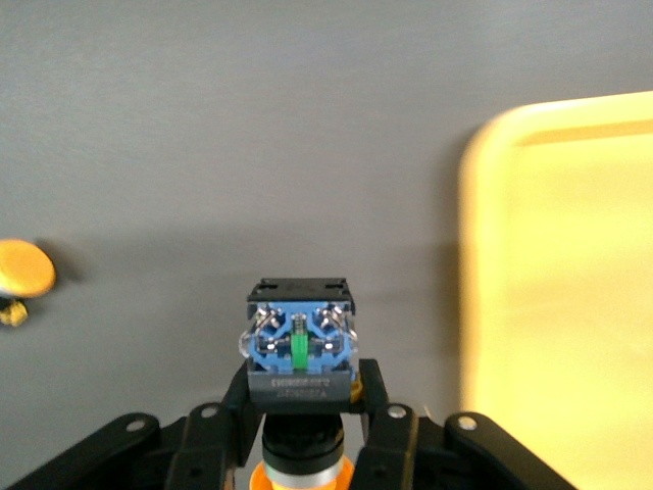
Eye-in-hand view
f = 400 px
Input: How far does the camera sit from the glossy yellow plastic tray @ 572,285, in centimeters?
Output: about 25 cm
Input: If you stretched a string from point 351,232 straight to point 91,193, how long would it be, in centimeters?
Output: about 17 cm
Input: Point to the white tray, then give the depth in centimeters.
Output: no white tray in this image
